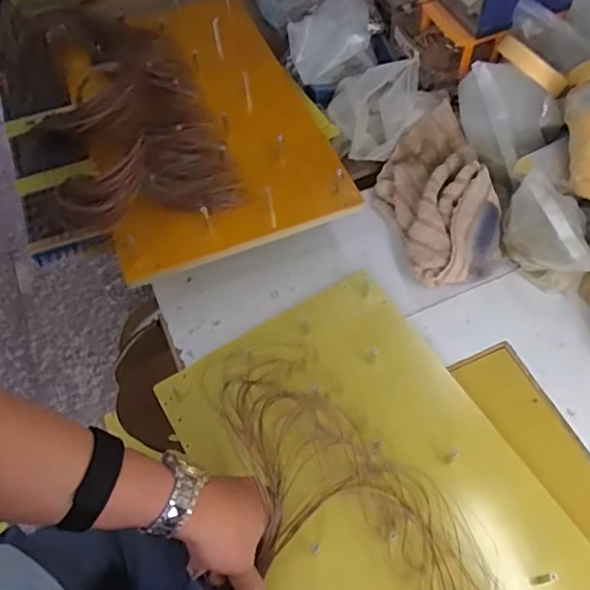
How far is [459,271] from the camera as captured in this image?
2.177ft

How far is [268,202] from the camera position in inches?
26.04

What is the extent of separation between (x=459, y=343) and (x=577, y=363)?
0.137 meters

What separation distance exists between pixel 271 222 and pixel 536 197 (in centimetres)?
31.6

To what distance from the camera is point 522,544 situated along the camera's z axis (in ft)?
1.735

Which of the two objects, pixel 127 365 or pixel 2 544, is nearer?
pixel 2 544

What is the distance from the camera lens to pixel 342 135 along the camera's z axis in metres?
0.786

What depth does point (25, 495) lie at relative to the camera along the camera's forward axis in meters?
0.365

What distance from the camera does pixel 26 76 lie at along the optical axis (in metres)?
0.893

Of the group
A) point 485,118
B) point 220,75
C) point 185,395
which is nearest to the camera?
point 185,395

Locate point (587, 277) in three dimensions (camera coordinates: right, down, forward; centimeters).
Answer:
(34.4, -2.1, 63.7)

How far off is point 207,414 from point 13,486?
0.268 metres

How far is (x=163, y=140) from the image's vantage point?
2.311 feet

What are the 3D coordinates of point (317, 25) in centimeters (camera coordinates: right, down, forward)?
(3.1, -37.0, 78.2)

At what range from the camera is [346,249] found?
743mm

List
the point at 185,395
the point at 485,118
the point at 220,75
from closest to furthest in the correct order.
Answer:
the point at 185,395
the point at 485,118
the point at 220,75

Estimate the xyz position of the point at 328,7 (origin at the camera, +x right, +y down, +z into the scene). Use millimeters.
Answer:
(47, -399, 792)

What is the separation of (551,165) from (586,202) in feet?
0.216

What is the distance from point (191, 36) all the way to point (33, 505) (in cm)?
71.3

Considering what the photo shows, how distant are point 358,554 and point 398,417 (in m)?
0.154

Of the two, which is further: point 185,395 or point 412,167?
point 412,167

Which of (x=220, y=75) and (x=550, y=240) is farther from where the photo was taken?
(x=220, y=75)

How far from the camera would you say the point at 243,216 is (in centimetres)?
66.5
